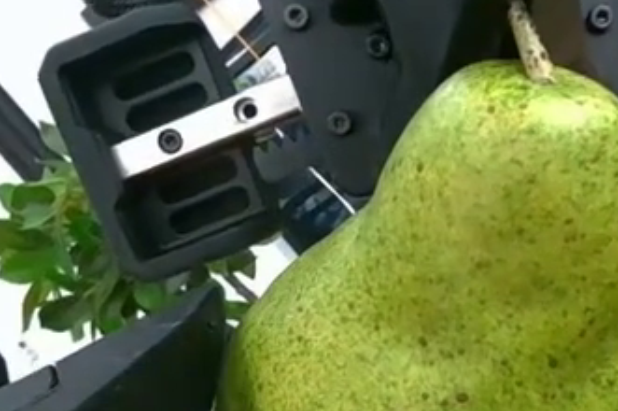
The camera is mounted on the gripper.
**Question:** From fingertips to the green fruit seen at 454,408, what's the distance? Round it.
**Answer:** 3 cm

